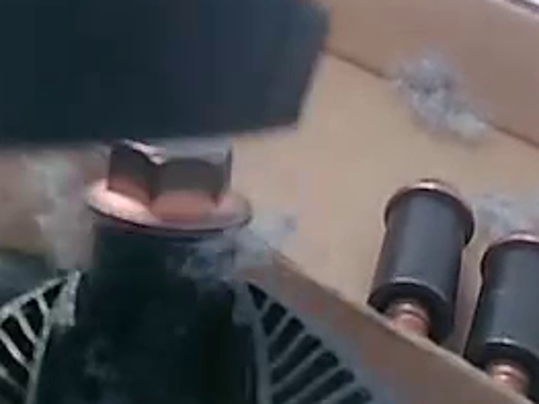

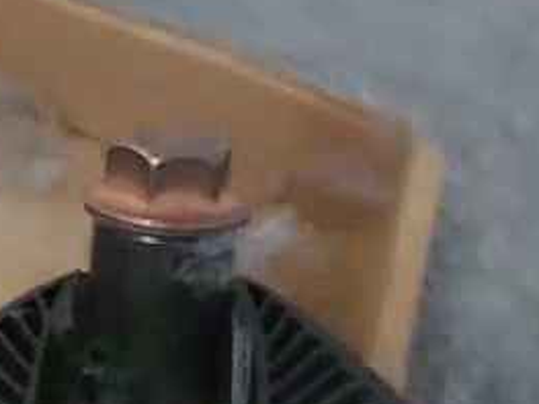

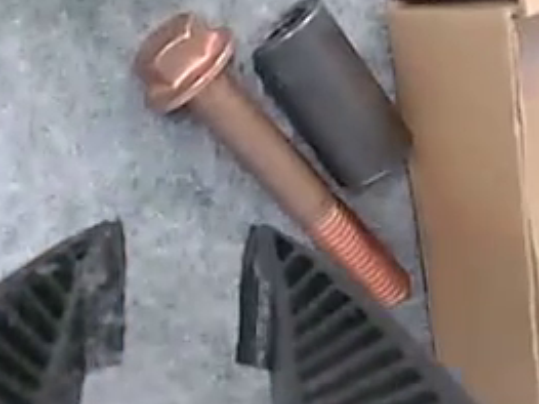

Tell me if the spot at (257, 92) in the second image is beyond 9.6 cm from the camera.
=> Yes.
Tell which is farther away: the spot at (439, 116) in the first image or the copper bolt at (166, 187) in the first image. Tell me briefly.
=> I'd go with the spot at (439, 116) in the first image.
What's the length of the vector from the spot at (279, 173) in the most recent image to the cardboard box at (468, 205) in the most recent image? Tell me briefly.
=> Best guess: 4 cm.
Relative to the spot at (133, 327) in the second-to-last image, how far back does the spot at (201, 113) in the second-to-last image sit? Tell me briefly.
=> Looks like 11 cm.
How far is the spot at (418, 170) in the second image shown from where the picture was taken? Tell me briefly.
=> I'd estimate 21 cm.
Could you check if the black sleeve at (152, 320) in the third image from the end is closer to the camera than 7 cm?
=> No.
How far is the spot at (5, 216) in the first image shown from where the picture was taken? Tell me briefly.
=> I'd say 19 cm.
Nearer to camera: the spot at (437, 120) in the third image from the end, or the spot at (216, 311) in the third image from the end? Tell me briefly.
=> The spot at (216, 311) in the third image from the end is nearer.
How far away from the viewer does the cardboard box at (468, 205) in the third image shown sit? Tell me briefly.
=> It's roughly 19 cm from the lens.
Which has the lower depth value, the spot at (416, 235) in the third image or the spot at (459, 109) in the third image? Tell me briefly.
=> Pretty sure it's the spot at (459, 109) in the third image.
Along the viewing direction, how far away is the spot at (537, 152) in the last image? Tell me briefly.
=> Depth: 23 cm.
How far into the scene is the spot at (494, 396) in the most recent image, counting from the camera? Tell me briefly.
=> Roughly 20 cm from the viewpoint.
